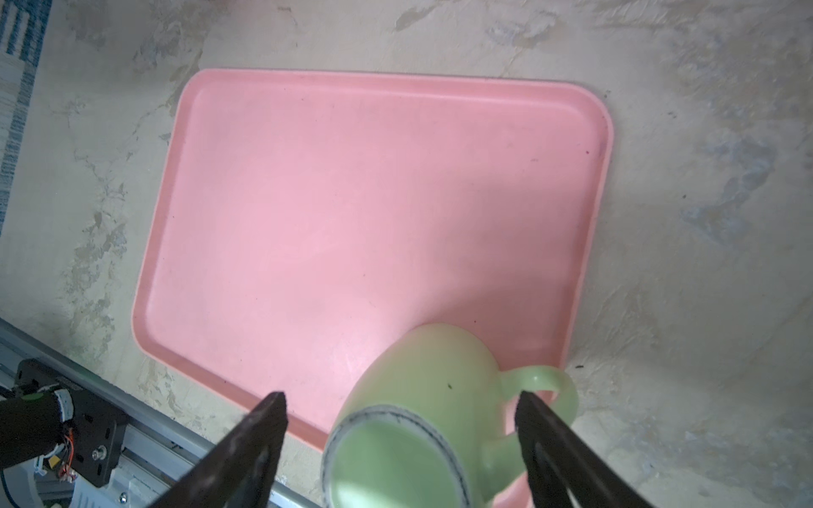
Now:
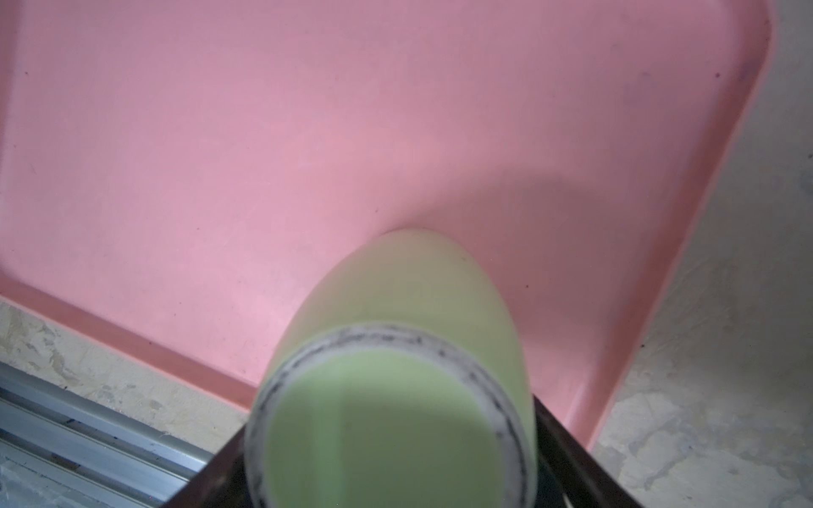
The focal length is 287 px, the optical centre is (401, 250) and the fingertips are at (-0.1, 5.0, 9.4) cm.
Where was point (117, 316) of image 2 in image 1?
[207, 363]
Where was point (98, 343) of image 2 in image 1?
[196, 383]
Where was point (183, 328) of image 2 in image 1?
[245, 369]
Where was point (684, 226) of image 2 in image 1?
[583, 263]
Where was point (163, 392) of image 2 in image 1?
[231, 420]
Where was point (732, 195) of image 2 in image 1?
[625, 235]
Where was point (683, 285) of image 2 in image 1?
[605, 311]
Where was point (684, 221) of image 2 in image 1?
[583, 260]
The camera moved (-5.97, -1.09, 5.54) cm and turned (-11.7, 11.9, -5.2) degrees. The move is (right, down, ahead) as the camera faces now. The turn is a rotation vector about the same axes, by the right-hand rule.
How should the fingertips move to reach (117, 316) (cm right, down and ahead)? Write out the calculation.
In image 1: (207, 363)
Lens distortion: small, but non-square pixels can throw off triangulation
Estimated depth ≈ 18.0 cm
Right of the camera ≈ -17.9 cm
Down from the camera ≈ 3.9 cm
From the fingertips = (right, down, depth) - fingertips = (-17.9, 3.9, 18.0) - (-0.1, 5.0, 9.4) = (-17.8, -1.1, 8.6) cm
Would the fingertips close on that exact spot? no
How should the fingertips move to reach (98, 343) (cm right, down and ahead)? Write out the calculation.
In image 1: (196, 383)
Lens distortion: small, but non-square pixels can throw off triangulation
Estimated depth ≈ 17.1 cm
Right of the camera ≈ -18.2 cm
Down from the camera ≈ 5.3 cm
From the fingertips = (right, down, depth) - fingertips = (-18.2, 5.3, 17.1) - (-0.1, 5.0, 9.4) = (-18.1, 0.3, 7.7) cm
Would the fingertips close on that exact spot? no
